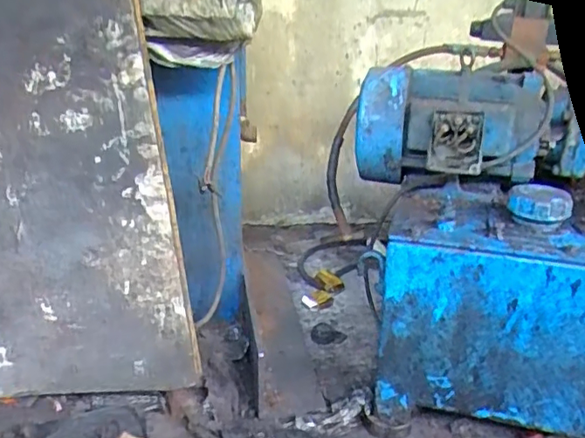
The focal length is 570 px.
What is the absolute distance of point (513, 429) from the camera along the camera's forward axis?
81.5cm

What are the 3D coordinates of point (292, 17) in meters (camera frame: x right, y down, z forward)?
(0.001, -0.578, 1.628)

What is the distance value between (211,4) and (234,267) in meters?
0.45

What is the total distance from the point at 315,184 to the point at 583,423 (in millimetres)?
963

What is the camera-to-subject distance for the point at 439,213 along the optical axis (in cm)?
83.3

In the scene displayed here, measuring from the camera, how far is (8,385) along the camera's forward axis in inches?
33.24

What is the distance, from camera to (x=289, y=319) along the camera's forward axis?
1.14 meters

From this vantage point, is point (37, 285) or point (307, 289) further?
point (307, 289)

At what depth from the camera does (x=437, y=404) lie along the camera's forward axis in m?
0.82

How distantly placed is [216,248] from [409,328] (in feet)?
1.25

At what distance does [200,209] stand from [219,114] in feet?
0.60

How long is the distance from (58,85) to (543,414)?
0.80 meters

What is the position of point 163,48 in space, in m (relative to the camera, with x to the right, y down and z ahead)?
(-0.193, -0.256, 0.855)

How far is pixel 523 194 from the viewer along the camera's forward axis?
770mm

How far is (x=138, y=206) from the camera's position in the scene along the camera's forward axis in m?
0.78

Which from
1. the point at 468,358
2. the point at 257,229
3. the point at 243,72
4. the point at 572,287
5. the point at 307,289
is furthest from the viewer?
the point at 257,229

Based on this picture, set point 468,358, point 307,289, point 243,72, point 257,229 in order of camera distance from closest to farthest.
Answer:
point 468,358, point 243,72, point 307,289, point 257,229

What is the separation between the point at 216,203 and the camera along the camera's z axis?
37.86 inches

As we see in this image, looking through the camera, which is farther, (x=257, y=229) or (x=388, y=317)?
(x=257, y=229)

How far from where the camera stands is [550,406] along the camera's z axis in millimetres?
772

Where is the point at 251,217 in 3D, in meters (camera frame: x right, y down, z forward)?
(-0.116, -0.004, 1.597)

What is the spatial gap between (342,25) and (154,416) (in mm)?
1137
